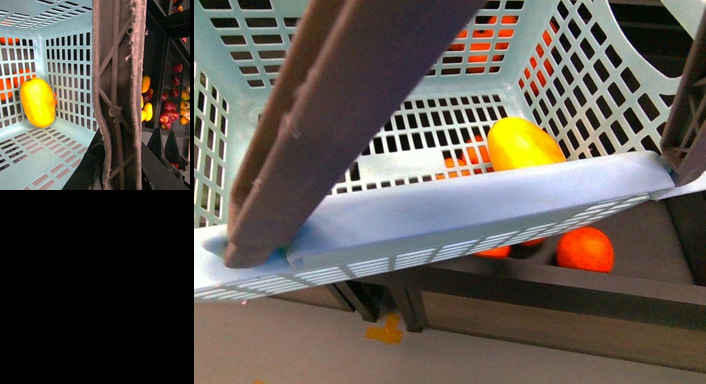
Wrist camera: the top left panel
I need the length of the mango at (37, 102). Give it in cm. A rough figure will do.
10 cm.
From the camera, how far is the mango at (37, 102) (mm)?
299 mm.
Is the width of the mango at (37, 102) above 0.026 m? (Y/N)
Y.
